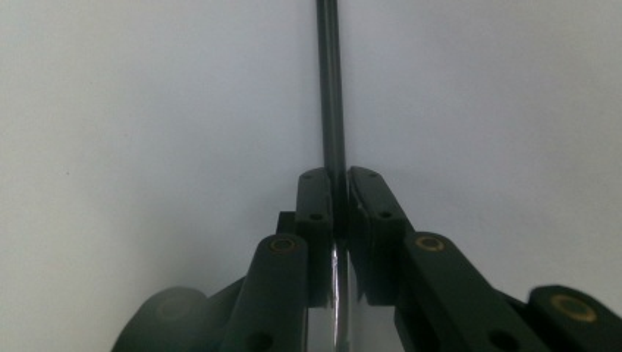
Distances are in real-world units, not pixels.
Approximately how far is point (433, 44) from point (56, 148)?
0.14 meters

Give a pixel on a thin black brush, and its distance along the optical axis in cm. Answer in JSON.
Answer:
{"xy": [332, 110], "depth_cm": 10.8}

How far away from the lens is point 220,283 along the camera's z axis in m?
0.11

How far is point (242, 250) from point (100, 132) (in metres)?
0.07

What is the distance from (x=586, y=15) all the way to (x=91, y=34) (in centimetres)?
17.3

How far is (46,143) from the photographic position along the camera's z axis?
0.380ft

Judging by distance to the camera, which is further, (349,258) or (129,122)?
(129,122)

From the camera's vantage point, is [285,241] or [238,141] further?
[238,141]

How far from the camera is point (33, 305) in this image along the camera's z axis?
115 millimetres

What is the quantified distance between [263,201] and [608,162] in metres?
0.12

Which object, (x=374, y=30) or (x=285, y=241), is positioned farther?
(x=374, y=30)

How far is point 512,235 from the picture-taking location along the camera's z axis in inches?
4.20

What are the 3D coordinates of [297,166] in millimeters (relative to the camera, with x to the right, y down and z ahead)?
(-5, -3, 111)

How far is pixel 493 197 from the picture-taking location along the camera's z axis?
0.352 feet

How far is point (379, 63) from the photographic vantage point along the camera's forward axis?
11.0 cm

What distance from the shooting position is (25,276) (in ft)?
0.38

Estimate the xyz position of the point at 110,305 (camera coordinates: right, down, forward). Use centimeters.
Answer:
(-7.1, 4.7, 11.3)

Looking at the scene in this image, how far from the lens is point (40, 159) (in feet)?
0.38
